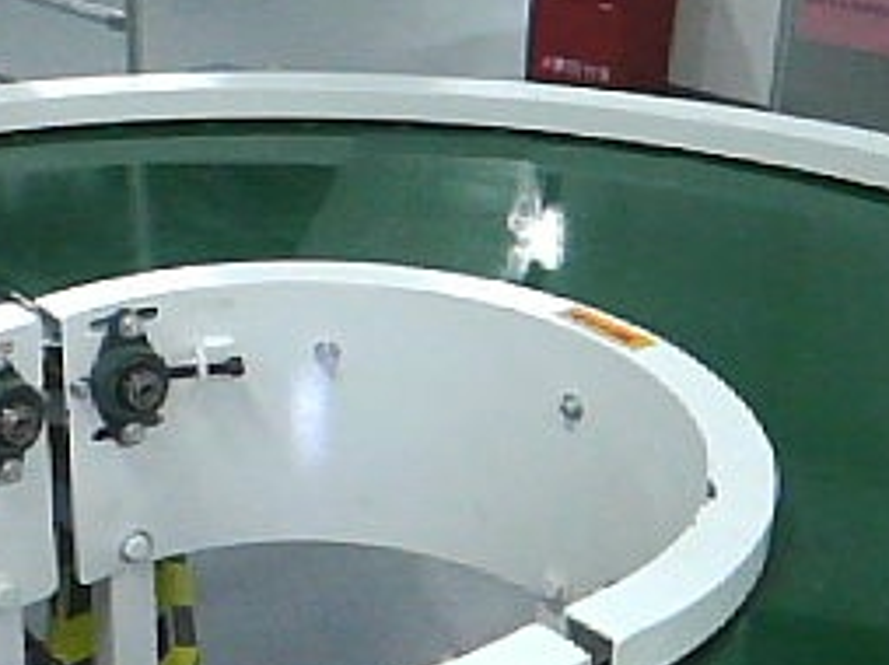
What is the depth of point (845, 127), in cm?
162.4
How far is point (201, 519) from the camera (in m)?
1.373
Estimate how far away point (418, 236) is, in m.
1.502
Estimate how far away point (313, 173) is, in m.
1.795
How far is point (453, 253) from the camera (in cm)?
146.6
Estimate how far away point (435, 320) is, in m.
1.288
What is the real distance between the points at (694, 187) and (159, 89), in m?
0.548
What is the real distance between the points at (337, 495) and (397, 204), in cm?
33.2
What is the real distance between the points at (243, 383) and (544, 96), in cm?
59.2
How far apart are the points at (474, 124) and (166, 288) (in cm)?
57.9
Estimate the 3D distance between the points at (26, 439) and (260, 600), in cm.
118.8
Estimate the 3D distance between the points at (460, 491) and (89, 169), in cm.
61.0
